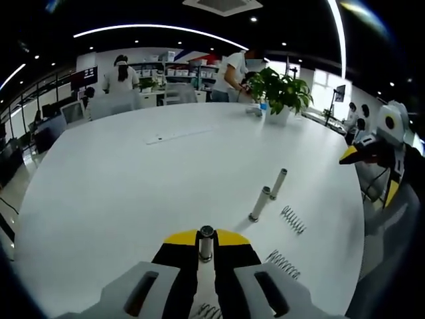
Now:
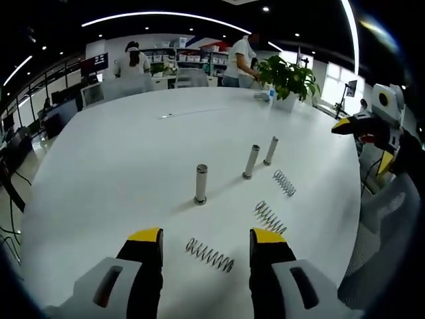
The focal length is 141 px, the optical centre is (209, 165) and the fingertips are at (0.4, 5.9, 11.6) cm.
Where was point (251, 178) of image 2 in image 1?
[258, 220]
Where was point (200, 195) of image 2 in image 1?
[205, 253]
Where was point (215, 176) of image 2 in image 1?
[218, 217]
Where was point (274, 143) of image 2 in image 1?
[282, 176]
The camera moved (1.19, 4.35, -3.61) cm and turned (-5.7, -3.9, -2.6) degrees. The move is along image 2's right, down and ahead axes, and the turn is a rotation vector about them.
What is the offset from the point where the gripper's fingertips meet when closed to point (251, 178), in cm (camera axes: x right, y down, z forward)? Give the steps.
In image 1: (258, 220)
Lens distortion: too large to triangulate
Depth ~ 22.7 cm
Right of the camera ~ 7.0 cm
Down from the camera ~ 2.1 cm
From the fingertips = (right, down, depth) - fingertips = (7.0, 2.1, 22.7) - (0.4, 5.9, 11.6) = (6.6, -3.8, 11.1) cm
Between the fingers? no
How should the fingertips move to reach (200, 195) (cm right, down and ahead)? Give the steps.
In image 1: (205, 253)
Lens distortion: too large to triangulate
Depth ~ 17.2 cm
Right of the camera = (x - centre x) * depth / focal length = (200 - 209) * 17.2 / 141 = -1.1 cm
Down from the camera = (y - centre y) * depth / focal length = (195 - 165) * 17.2 / 141 = 3.7 cm
From the fingertips = (right, down, depth) - fingertips = (-1.1, 3.7, 17.2) - (0.4, 5.9, 11.6) = (-1.5, -2.2, 5.6) cm
Between the fingers? no
